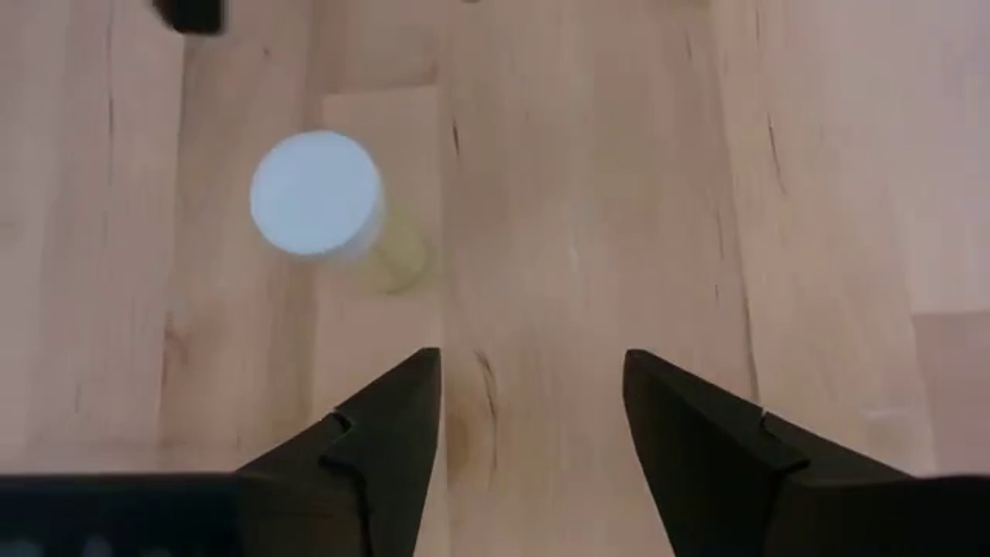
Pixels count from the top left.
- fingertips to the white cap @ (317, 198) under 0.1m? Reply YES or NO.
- YES.
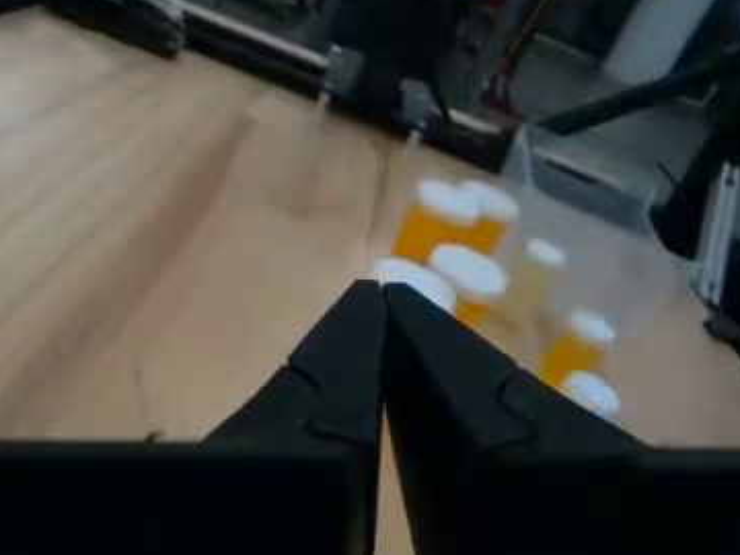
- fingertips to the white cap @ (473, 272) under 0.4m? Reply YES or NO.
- YES.
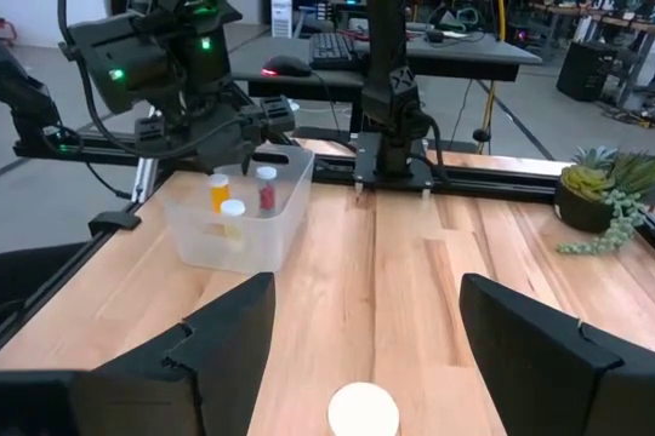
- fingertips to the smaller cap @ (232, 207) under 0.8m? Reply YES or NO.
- YES.
